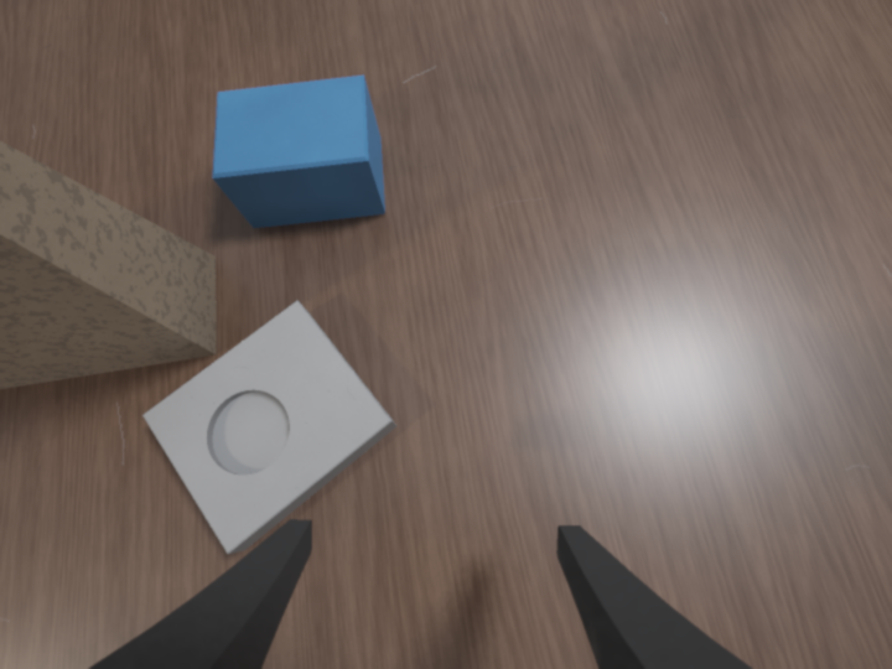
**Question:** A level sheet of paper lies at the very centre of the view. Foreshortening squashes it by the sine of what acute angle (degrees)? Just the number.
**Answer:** 72

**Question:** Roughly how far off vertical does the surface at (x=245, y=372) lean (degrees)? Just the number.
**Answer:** 90

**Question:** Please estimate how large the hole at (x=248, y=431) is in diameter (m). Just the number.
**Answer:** 0.031

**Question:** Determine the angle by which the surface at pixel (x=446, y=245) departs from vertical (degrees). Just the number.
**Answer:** 90

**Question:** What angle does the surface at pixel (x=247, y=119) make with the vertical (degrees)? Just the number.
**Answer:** 90

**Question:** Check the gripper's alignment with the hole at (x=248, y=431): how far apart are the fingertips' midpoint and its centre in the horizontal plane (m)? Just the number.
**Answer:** 0.079

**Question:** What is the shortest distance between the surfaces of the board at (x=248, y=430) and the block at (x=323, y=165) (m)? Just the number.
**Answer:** 0.042

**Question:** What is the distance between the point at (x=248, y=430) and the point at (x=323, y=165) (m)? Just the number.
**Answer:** 0.103

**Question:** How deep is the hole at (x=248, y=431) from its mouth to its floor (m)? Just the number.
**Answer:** 0.004

